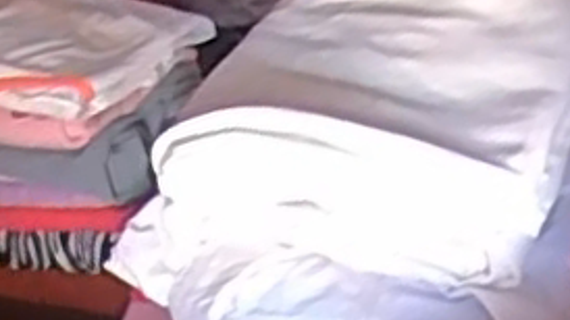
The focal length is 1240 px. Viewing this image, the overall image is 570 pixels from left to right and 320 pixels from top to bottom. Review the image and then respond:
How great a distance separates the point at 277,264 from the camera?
609mm

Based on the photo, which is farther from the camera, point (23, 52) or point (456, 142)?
point (23, 52)

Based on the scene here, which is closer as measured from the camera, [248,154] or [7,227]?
[248,154]

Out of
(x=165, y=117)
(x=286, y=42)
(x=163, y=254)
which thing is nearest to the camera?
(x=163, y=254)

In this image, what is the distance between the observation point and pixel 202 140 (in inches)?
23.21

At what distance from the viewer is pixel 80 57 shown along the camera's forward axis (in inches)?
28.55

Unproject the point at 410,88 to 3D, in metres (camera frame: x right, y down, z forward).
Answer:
(0.065, -0.037, 0.633)

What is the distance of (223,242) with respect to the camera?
2.019ft

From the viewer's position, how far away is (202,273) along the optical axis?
0.61 m

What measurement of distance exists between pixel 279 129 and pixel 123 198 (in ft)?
0.51

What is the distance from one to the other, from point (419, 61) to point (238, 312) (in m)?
0.17

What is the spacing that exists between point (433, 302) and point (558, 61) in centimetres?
14.8

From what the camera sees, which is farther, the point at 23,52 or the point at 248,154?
the point at 23,52

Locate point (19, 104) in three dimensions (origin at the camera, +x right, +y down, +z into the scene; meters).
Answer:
(-0.150, -0.031, 0.706)

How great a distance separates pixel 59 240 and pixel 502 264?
0.946 ft

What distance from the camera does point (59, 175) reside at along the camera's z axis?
2.339 feet

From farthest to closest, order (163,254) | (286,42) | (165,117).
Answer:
(165,117) > (286,42) > (163,254)

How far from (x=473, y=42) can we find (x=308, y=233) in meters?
0.15

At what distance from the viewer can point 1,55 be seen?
726 mm

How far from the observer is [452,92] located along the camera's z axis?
0.62 m

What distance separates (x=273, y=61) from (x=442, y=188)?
14.5cm

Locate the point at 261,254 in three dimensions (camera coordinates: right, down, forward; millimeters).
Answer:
(-12, 47, 610)

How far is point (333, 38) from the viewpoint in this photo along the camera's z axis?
2.268 ft
